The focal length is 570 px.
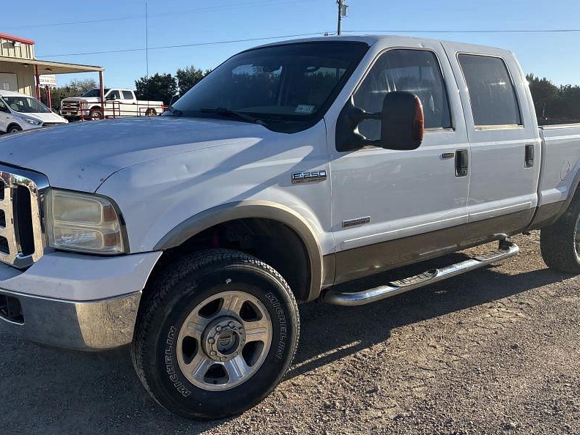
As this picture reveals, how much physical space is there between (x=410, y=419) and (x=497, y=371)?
882 millimetres

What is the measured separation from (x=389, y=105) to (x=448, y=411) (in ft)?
5.64

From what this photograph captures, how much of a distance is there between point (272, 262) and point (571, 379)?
1987 mm

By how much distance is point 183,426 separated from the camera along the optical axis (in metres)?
3.02

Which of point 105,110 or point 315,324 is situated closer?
point 315,324

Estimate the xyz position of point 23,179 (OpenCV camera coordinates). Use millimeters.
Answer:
(-1278, -184, 2752)

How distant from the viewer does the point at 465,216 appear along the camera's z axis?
4260 mm

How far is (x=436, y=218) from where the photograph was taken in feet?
13.3

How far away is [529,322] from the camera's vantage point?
14.6ft

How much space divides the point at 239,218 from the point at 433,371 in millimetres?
1656

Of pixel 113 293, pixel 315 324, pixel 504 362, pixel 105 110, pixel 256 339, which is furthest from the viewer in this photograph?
pixel 105 110

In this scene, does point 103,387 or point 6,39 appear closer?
point 103,387

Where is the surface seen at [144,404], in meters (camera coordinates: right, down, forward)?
(-0.81, 1.05, 3.22)

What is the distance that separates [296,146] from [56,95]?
172 feet

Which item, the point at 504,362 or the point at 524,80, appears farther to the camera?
the point at 524,80

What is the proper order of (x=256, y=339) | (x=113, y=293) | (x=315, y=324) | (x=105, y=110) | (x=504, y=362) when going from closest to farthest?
(x=113, y=293)
(x=256, y=339)
(x=504, y=362)
(x=315, y=324)
(x=105, y=110)

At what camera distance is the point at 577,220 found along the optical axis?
5515 millimetres

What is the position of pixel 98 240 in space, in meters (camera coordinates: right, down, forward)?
(-0.88, 0.11, 2.63)

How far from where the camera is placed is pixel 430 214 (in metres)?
4.00

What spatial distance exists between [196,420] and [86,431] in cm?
56

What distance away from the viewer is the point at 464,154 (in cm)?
414

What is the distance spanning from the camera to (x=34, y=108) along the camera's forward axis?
68.7 ft

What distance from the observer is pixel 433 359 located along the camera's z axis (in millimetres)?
3806
